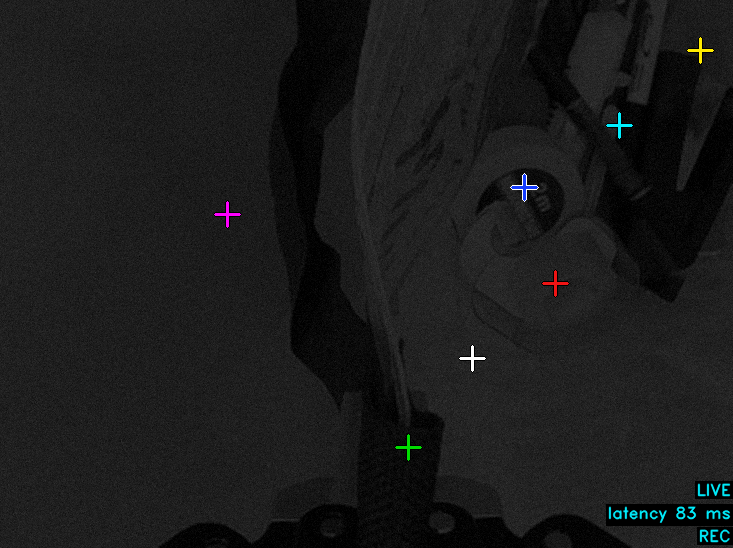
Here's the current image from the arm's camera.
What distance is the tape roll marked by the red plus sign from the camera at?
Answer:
roughly 13.0 in
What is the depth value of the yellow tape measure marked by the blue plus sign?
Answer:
roughly 12.6 in
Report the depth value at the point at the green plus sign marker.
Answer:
roughly 4.8 in
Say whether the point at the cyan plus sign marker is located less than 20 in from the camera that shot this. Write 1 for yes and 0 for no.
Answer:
1
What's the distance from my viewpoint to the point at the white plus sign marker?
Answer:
roughly 13.5 in
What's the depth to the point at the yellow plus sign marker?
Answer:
roughly 13.9 in
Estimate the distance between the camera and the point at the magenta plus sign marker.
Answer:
roughly 14.1 in
